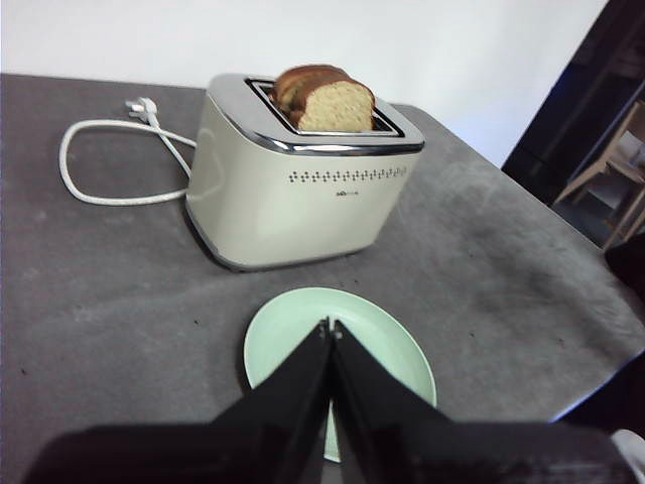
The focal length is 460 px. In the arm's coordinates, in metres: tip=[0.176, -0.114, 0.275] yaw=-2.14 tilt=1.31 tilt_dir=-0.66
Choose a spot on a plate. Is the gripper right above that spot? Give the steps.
Plate: at (285, 320)
Spot straight below the gripper: below the image
Error right in the image ≈ 0.038 m
Error up in the image ≈ 0.257 m
Image right, in the arm's axes = (cos(yaw), sin(yaw)) = (cos(-2.14), sin(-2.14)) = (-0.539, -0.842)
Image up, in the arm's axes = (-sin(yaw), cos(yaw)) = (0.842, -0.539)
Move = error right × image right + error up × image up = 0.038 × (-0.539, -0.842) + 0.257 × (0.842, -0.539) = (0.196, -0.171) m
New position = tip + move = (0.176, -0.114) + (0.196, -0.171) = (0.372, -0.285) m
Distance to move = √(0.196² + (-0.171)²) = 0.260 m
Lined up (within 0.02 m)? 0.260 ≥ 0.02, so no
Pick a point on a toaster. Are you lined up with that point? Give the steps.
Toaster: at (280, 196)
Spot straight below the gripper: below the image
Error right in the image ≈ -0.004 m
Error up in the image ≈ 0.306 m
Image right, in the arm's axes = (cos(yaw), sin(yaw)) = (cos(-2.14), sin(-2.14)) = (-0.539, -0.842)
Image up, in the arm's axes = (-sin(yaw), cos(yaw)) = (0.842, -0.539)
Move = error right × image right + error up × image up = -0.004 × (-0.539, -0.842) + 0.306 × (0.842, -0.539) = (0.260, -0.162) m
New position = tip + move = (0.176, -0.114) + (0.260, -0.162) = (0.436, -0.276) m
Distance to move = √(0.260² + (-0.162)²) = 0.306 m
Lined up (within 0.02 m)? 0.306 ≥ 0.02, so no
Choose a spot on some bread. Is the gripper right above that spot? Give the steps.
Bread: at (330, 103)
Spot straight below the gripper: below the image
Error right in the image ≈ 0.022 m
Error up in the image ≈ 0.378 m
Image right, in the arm's axes = (cos(yaw), sin(yaw)) = (cos(-2.14), sin(-2.14)) = (-0.539, -0.842)
Image up, in the arm's axes = (-sin(yaw), cos(yaw)) = (0.842, -0.539)
Move = error right × image right + error up × image up = 0.022 × (-0.539, -0.842) + 0.378 × (0.842, -0.539) = (0.306, -0.222) m
New position = tip + move = (0.176, -0.114) + (0.306, -0.222) = (0.482, -0.336) m
Distance to move = √(0.306² + (-0.222)²) = 0.378 m
Lined up (within 0.02 m)? 0.378 ≥ 0.02, so no
